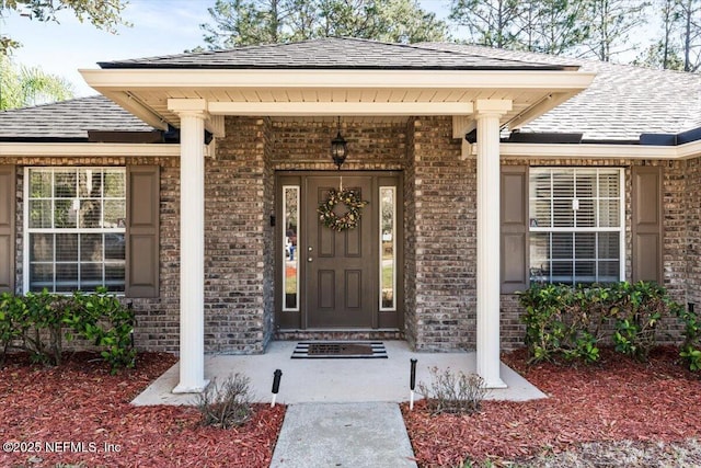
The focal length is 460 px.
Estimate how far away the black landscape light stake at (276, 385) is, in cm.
371.1
